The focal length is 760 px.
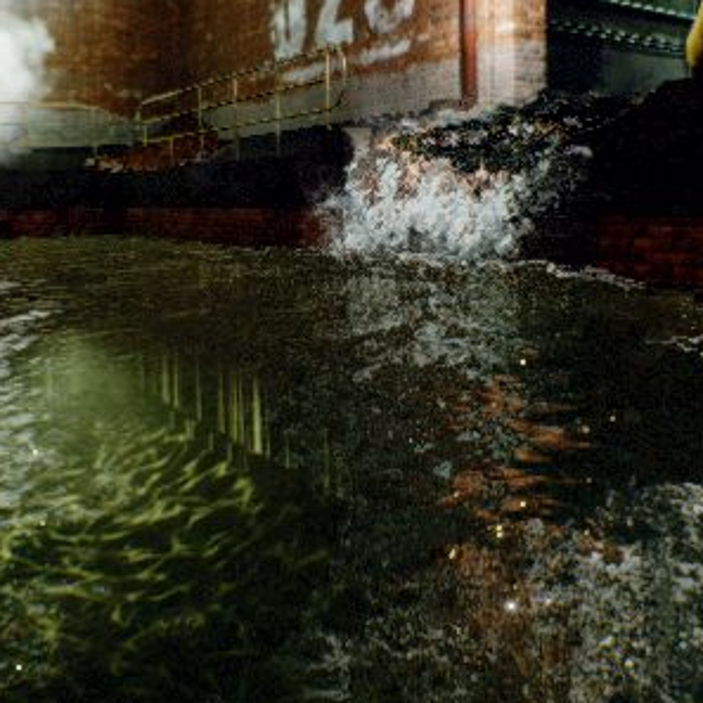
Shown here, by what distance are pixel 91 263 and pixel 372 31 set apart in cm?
724

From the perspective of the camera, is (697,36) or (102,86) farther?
(102,86)

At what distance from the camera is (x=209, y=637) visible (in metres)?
8.52

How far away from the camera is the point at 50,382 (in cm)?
1488

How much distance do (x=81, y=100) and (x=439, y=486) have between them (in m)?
12.5

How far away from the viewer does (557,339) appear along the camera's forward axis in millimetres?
6552

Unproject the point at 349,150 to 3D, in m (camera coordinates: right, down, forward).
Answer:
(-0.03, -2.35, 8.46)

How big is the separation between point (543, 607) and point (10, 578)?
6211 mm

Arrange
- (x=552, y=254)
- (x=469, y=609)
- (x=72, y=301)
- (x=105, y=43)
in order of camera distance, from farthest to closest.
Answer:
(x=105, y=43) > (x=72, y=301) > (x=469, y=609) > (x=552, y=254)

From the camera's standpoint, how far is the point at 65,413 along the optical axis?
48.6 ft

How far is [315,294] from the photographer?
964 centimetres

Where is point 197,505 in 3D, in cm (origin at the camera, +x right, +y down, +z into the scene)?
(-213, 202, 1110)

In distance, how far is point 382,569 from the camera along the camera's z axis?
8.64 metres

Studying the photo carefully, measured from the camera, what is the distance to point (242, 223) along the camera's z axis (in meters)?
11.0

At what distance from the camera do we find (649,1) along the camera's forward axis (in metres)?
11.7

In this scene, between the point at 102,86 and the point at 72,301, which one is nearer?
the point at 72,301

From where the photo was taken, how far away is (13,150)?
1550 cm

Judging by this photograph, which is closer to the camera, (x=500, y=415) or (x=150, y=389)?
(x=500, y=415)

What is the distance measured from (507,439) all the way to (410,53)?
245 inches

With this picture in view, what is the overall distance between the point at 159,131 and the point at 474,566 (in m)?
13.0

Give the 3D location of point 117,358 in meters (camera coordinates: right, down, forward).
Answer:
(-4.69, 0.02, 15.53)

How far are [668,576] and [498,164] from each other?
177 inches

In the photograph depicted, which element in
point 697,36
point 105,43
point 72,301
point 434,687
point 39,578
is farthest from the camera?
point 105,43
